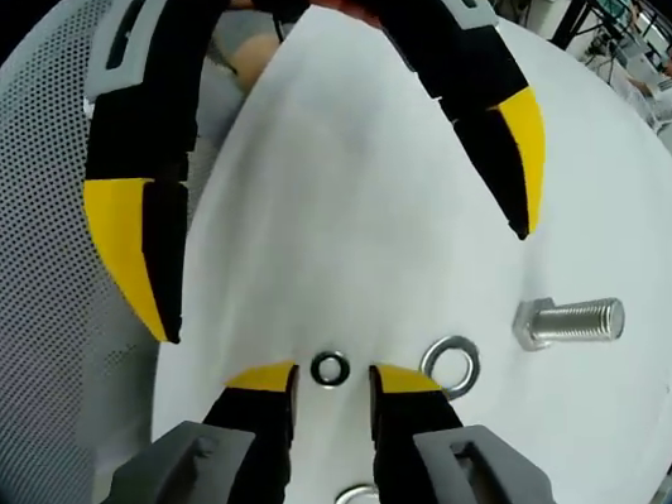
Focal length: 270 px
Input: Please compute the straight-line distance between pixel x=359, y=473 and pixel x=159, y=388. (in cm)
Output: 12.4 cm
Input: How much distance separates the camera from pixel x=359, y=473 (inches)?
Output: 4.2 in
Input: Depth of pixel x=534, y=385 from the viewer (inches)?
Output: 4.5 in
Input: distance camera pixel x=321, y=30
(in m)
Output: 0.187 m
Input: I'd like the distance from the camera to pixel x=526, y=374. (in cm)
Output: 11.7 cm
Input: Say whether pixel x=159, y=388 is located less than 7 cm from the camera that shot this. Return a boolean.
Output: false
